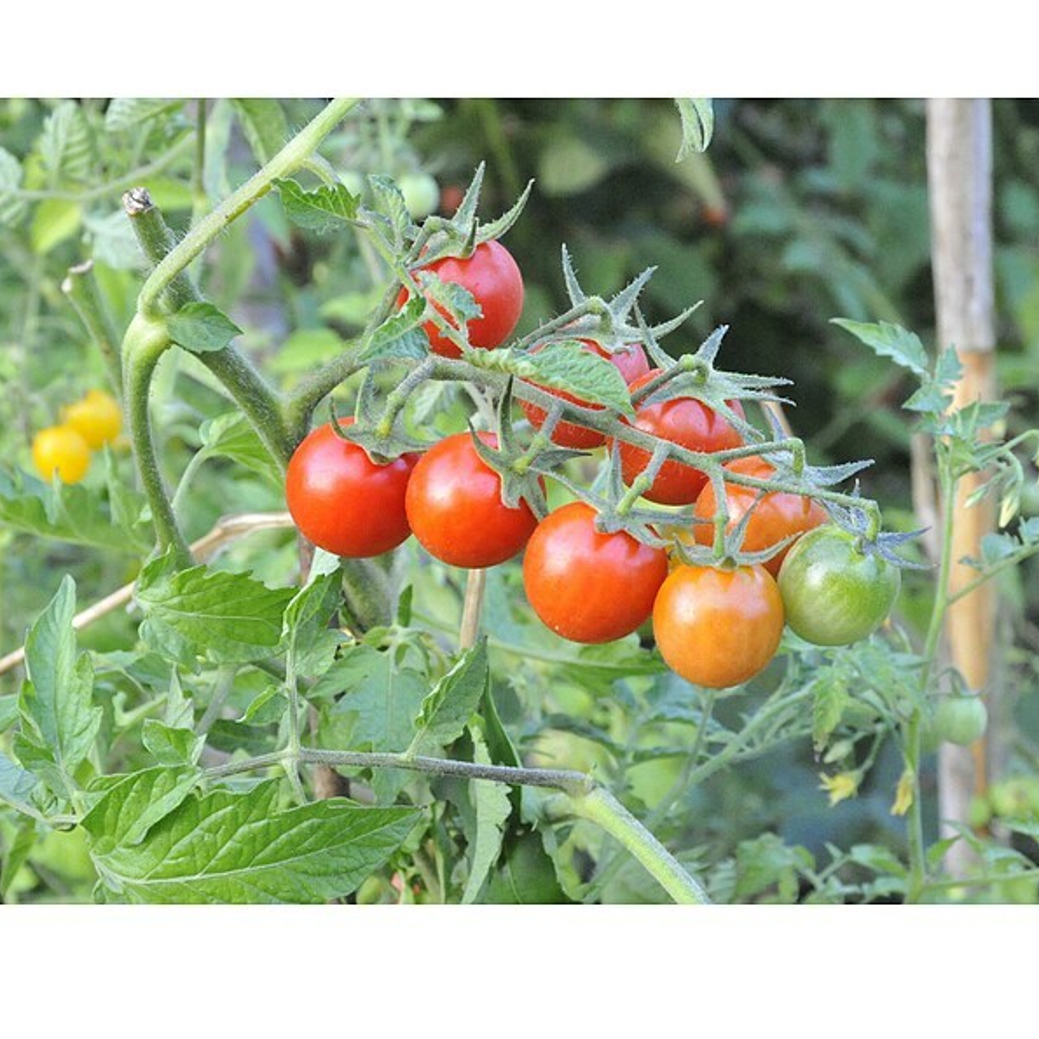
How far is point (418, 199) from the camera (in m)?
1.07
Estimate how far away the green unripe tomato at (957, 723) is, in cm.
64.6
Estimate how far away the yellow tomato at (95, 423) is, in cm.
97.8
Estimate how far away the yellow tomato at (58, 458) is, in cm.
92.4
